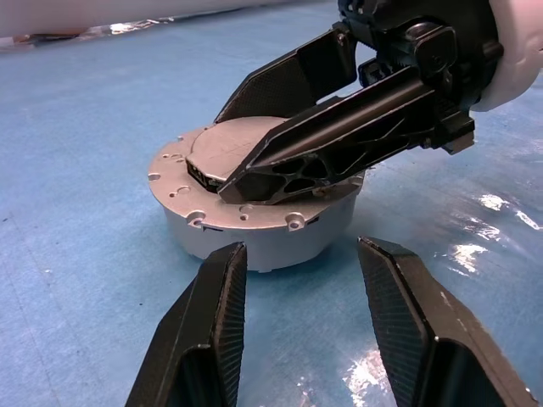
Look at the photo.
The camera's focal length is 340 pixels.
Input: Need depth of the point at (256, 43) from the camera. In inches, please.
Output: 18.0 in
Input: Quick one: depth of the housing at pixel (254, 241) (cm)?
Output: 12.2 cm
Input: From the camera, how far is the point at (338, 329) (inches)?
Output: 4.9 in
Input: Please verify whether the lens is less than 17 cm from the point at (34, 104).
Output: no
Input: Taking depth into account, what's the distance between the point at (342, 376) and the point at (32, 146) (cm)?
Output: 25.2 cm
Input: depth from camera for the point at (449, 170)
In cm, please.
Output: 21.1 cm
